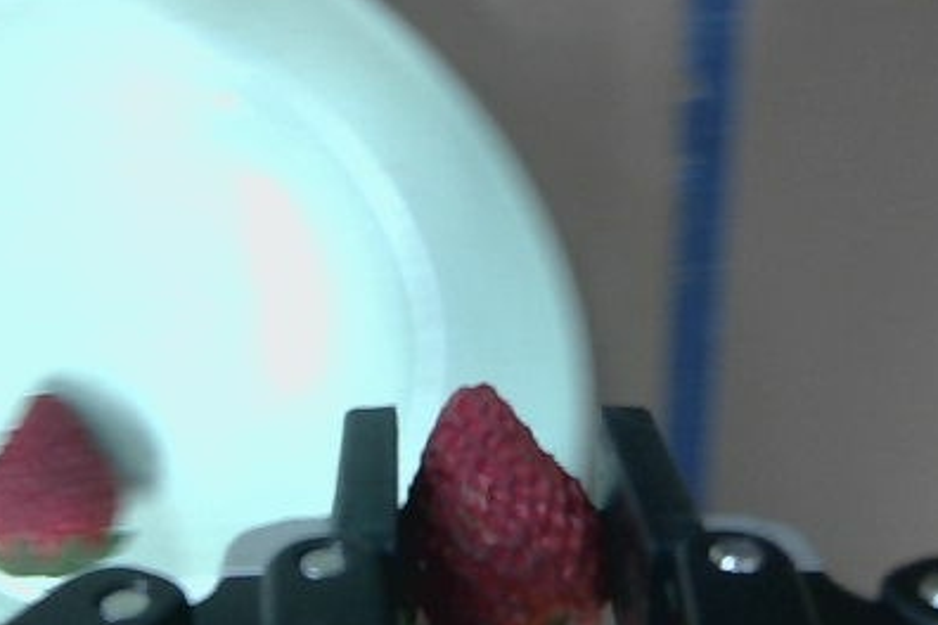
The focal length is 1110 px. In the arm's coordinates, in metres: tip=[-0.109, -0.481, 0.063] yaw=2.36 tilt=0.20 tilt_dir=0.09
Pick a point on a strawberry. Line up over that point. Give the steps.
Strawberry: pixel (493, 533)
Going straight down, the gripper lands at: (501, 480)
Gap right in the image ≈ 0.001 m
Gap up in the image ≈ 0.008 m (measured parallel to the ground, though from here the point appears below the landing spot)
Image right, in the arm's axes = (cos(yaw), sin(yaw)) = (cos(2.36), sin(2.36)) = (-0.710, 0.704)
Image up, in the arm's axes = (-sin(yaw), cos(yaw)) = (-0.704, -0.710)
Move = gap right * image right + gap up * image up = 0.001 * (-0.710, 0.704) + 0.008 * (-0.704, -0.710) = (-0.006, -0.005) m
Goal = tip + move = (-0.109, -0.481) + (-0.006, -0.005) = (-0.115, -0.486) m
Length of the move = sqrt((-0.006)^2 + (-0.005)^2) = 0.008 m
Lined up to begin with (within 0.02 m)? 0.008 < 0.02, so yes
